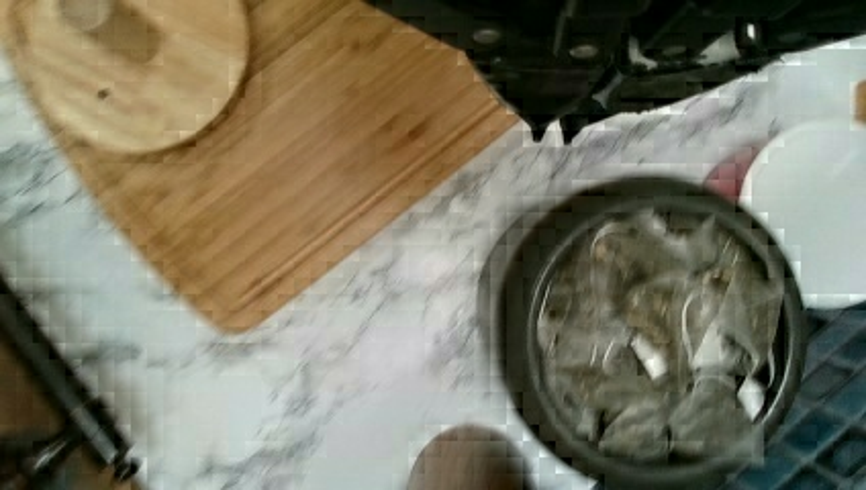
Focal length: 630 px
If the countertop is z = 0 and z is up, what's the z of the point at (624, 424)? Its height is 14.3cm.
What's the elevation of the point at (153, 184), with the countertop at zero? It's 1.7cm up.
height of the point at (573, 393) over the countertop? Its height is 13.6cm.
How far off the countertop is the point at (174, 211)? It's 1.7cm up.
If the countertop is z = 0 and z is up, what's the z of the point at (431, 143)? Its height is 1.6cm.
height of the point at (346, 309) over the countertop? Its height is 0.0cm.
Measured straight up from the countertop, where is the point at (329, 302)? Its height is 0.0cm.
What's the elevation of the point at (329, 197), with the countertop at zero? Its height is 1.8cm.
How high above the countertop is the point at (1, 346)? Its height is 7.6cm.
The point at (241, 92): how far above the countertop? It's 1.9cm up.
